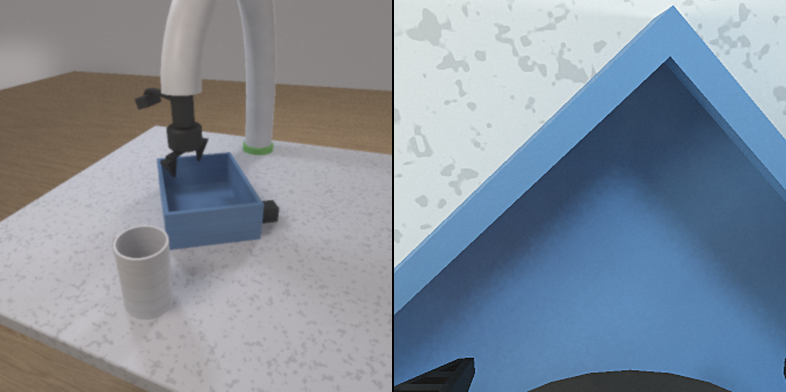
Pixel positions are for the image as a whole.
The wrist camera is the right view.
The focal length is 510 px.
Verify: TCP axis passes within 20 millimetres of the bin at (648, 265). -> Yes
How far is it, along the gripper's heading, from the fingertips to the bin at (648, 265) in mm? Tell me briefly. -> Roughly 75 millimetres.
